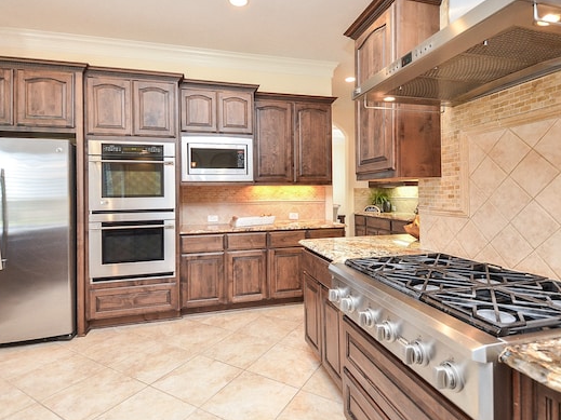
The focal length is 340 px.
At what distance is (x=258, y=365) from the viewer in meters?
2.53

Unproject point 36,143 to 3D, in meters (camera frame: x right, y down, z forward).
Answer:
(-2.05, -0.56, 2.93)

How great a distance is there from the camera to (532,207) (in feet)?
4.70

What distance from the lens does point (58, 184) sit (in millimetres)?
3013

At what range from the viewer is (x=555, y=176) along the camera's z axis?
133 centimetres

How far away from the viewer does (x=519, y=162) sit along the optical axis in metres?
1.49

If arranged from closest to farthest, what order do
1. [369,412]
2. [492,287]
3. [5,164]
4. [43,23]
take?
[492,287]
[369,412]
[5,164]
[43,23]

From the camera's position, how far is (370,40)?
7.01 ft

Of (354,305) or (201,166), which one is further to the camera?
(201,166)

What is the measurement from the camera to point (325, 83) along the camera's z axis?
14.8 feet

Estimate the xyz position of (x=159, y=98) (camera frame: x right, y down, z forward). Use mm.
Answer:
(-1199, -1107, 3412)

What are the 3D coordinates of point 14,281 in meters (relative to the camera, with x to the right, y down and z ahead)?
(-2.23, 0.60, 2.93)

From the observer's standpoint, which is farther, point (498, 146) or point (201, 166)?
point (201, 166)

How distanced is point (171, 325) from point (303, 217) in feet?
6.70

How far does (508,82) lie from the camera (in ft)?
4.98

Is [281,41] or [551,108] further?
[281,41]

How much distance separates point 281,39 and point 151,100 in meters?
1.55

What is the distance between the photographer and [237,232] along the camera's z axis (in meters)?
3.63

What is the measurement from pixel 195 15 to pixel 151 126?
3.71 feet

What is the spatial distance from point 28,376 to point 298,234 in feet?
8.39

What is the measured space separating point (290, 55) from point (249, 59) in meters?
0.51

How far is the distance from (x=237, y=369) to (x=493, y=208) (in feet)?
6.53

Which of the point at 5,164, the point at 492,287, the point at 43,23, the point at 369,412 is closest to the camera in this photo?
the point at 492,287
